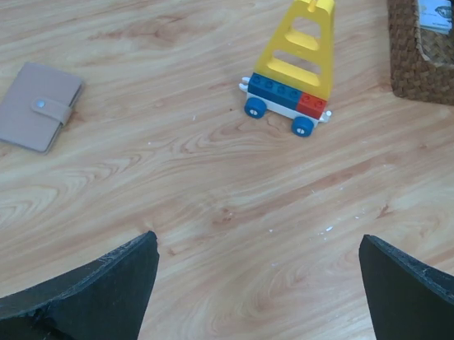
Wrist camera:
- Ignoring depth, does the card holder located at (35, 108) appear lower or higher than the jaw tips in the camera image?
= Higher
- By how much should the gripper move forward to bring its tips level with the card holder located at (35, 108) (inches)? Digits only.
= 10.4
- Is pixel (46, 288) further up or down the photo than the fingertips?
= Down
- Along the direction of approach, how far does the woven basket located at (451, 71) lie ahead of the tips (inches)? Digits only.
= 12.2
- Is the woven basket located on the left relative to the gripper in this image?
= Nope
